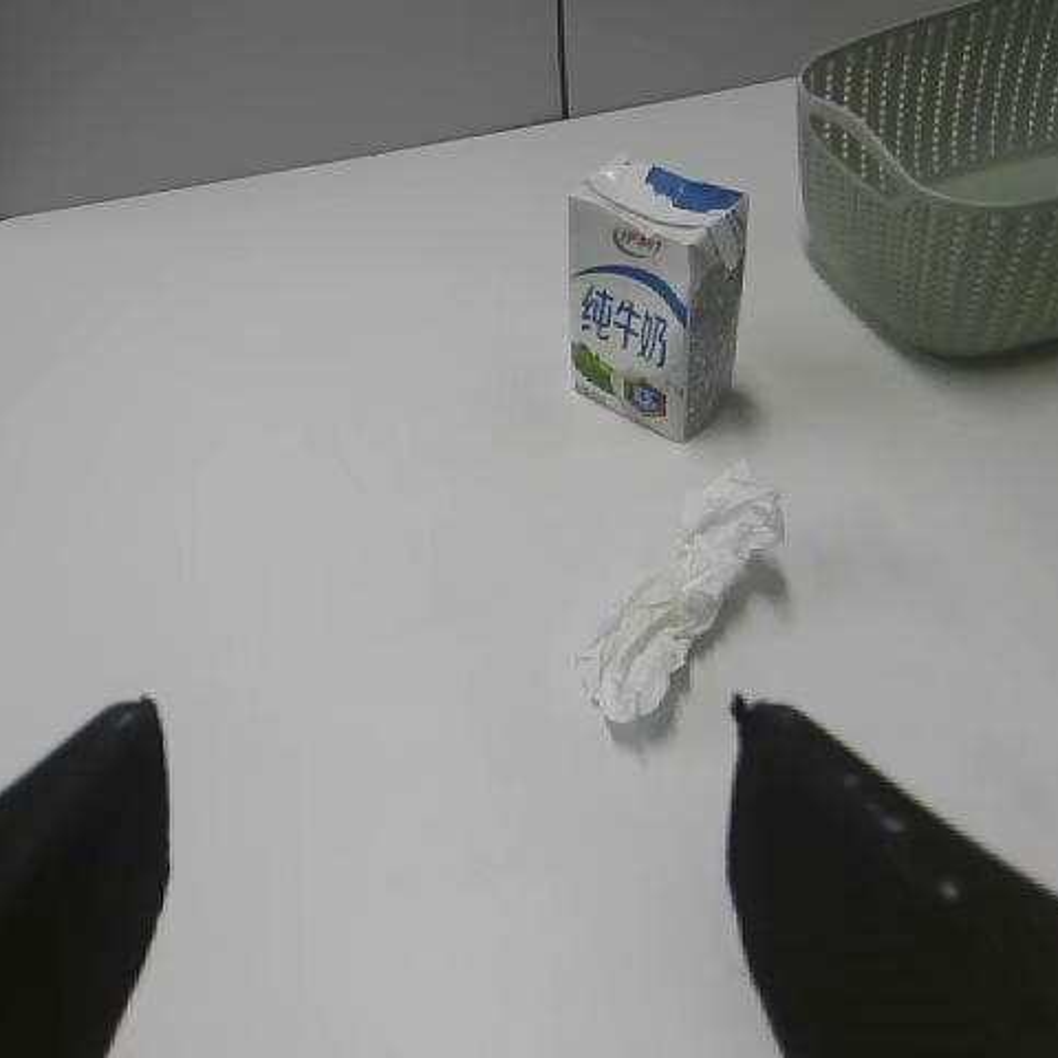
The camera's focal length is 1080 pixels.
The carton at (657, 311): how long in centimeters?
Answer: 10.9 cm
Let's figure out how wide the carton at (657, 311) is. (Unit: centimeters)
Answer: 6.9 cm
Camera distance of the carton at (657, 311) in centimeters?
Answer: 42.7 cm
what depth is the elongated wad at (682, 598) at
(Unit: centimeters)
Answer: 38.8 cm
